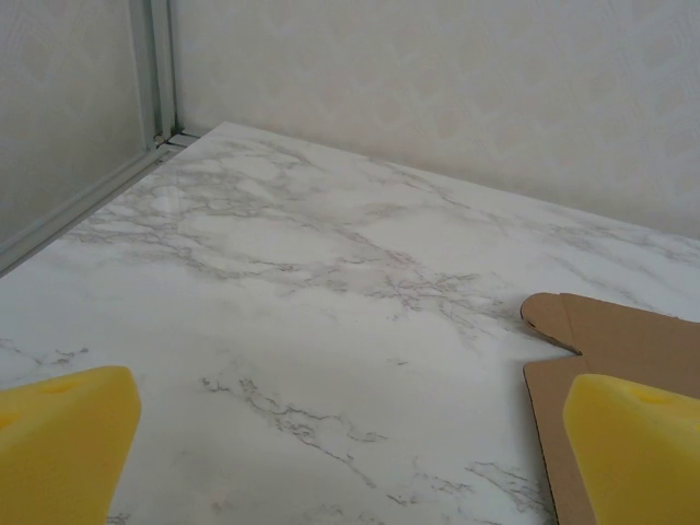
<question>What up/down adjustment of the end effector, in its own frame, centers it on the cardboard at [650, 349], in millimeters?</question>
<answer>117 down</answer>
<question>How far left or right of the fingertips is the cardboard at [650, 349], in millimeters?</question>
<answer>196 right</answer>
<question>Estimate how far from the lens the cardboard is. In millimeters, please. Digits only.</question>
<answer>281</answer>
